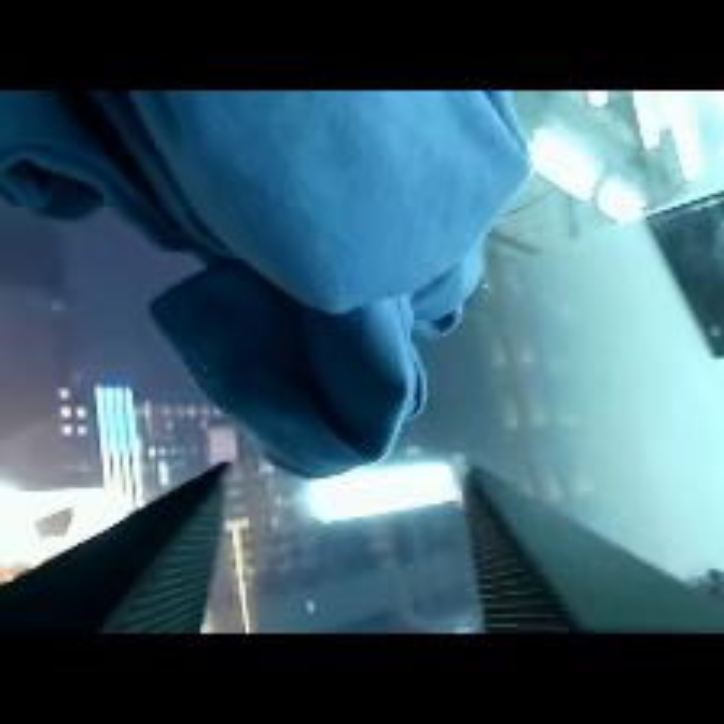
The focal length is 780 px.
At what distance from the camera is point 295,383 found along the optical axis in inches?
7.20

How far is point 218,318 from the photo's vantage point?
0.587ft

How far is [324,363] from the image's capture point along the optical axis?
0.584ft

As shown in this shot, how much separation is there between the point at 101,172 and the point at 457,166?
0.062m

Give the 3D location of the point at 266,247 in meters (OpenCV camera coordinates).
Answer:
(-0.011, -0.019, 0.116)

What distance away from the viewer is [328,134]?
0.110m

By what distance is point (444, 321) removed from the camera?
0.892 feet

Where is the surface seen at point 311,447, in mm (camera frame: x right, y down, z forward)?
(-6, 17, 183)

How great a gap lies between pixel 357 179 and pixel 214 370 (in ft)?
0.251

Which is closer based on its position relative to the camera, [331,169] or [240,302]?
[331,169]

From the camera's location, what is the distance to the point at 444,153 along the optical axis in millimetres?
127

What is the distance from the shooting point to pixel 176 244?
0.158m

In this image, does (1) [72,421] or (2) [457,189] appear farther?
(1) [72,421]

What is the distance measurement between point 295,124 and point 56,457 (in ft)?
0.455

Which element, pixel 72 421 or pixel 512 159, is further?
pixel 72 421

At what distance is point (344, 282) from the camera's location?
122 mm

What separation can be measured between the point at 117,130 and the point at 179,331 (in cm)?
5.7

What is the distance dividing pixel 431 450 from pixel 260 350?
0.188 meters

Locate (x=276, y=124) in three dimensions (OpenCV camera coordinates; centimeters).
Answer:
(-0.8, -3.4, 10.5)

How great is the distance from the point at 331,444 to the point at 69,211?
0.076 metres

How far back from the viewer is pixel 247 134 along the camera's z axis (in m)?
0.105
